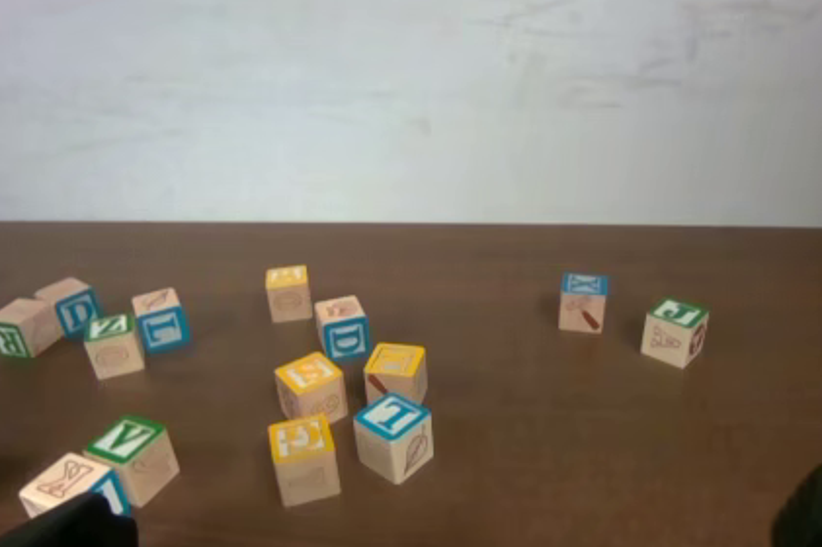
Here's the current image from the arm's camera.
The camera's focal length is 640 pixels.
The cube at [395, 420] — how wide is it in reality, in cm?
4.4cm

